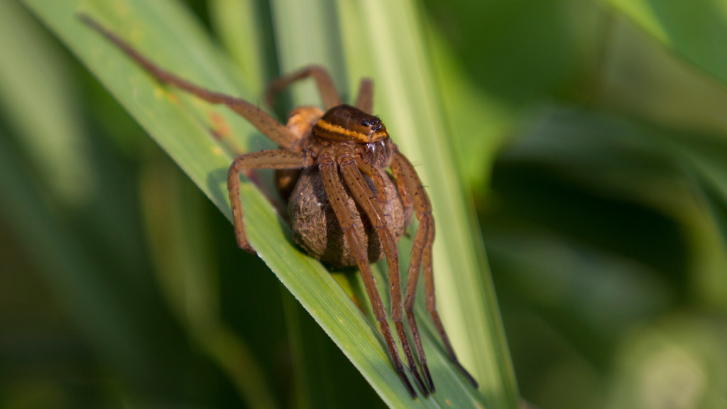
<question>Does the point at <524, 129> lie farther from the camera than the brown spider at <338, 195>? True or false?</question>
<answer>true</answer>
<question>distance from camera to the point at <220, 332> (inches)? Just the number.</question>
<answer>3.0</answer>
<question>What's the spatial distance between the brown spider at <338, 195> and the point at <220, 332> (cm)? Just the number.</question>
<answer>2.8</answer>
